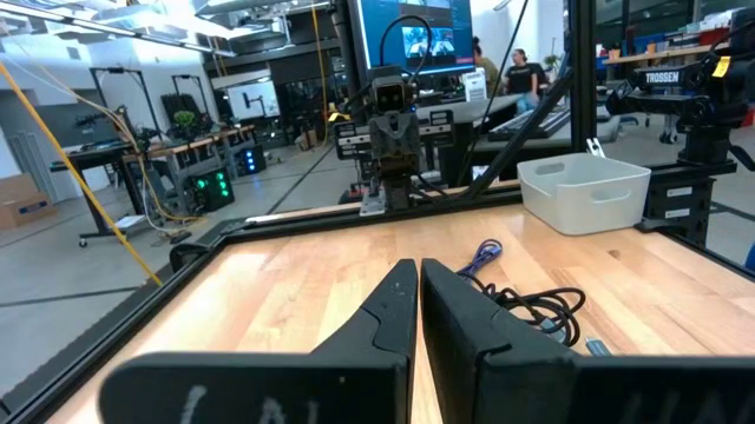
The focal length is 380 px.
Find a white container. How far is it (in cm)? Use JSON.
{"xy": [583, 189], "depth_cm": 53.9}
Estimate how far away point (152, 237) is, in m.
4.002
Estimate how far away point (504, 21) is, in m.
4.611
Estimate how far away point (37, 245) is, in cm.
452.7
